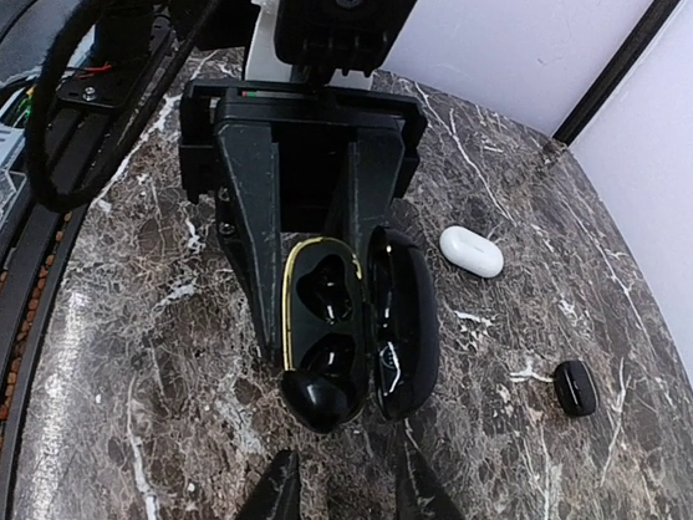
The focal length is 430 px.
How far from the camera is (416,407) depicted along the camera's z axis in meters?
0.101

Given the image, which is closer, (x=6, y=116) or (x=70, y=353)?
(x=70, y=353)

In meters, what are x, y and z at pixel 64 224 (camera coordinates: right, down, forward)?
(-0.205, -0.025, 0.262)

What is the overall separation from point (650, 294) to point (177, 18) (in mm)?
668

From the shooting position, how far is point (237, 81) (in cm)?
15.4

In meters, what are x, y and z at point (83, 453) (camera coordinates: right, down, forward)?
(-0.139, 0.104, 0.182)

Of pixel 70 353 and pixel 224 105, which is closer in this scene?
pixel 224 105

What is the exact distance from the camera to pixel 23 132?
278 mm

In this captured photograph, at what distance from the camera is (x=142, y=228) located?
0.920ft

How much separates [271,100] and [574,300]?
1.344 ft

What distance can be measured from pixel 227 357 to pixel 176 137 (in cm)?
20.9

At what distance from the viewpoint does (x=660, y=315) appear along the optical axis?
0.503 meters

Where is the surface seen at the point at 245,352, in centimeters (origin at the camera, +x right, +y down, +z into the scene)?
(-6.3, 5.8, 25.8)

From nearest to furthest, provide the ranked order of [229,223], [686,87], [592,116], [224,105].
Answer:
[224,105]
[229,223]
[686,87]
[592,116]

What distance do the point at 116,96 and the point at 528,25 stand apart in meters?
0.625

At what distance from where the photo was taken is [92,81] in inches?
13.39

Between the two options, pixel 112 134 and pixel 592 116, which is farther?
pixel 592 116

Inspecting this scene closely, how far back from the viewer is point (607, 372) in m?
0.378

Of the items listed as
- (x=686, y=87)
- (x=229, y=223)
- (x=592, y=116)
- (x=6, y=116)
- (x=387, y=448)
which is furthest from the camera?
(x=592, y=116)

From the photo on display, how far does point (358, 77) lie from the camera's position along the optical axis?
16.2 cm

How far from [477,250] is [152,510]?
1.061 ft

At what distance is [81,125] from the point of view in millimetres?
319

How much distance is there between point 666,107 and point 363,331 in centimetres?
74.0
